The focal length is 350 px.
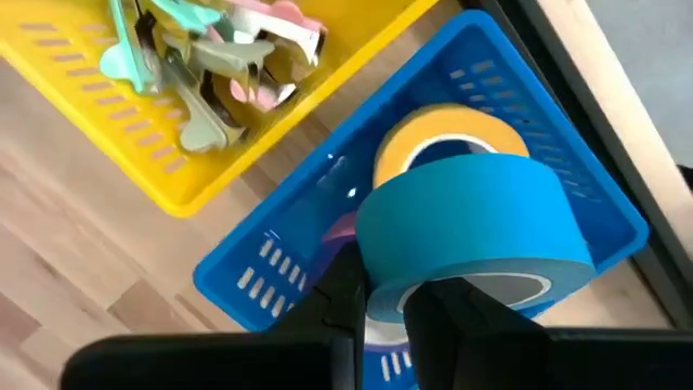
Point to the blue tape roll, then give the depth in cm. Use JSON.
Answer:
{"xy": [471, 221], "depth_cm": 7.4}

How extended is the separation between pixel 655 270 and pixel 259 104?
0.227 meters

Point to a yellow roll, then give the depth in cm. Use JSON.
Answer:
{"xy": [449, 137], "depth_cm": 12.3}

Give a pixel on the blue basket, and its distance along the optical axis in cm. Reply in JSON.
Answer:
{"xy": [563, 163], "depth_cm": 12.9}

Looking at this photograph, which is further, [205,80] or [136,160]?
[205,80]

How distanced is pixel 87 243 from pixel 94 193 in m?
0.034

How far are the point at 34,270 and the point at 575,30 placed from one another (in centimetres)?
32.4

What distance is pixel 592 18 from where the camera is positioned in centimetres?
15.1

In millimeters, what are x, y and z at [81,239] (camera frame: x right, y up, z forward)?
(-162, -27, 206)

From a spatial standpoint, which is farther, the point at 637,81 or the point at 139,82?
the point at 637,81

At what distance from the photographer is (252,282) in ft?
0.525

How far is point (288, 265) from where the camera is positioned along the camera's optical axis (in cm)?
18.3

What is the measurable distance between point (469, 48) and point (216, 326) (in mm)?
214

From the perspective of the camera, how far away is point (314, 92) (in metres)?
0.117

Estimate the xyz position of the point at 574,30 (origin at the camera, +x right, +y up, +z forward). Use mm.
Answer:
(96, 71, 150)

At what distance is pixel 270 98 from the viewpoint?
0.151m

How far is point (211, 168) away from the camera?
152 millimetres

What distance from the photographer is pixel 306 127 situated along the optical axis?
18.0cm

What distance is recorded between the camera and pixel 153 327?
0.742 ft

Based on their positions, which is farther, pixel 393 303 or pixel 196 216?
pixel 196 216
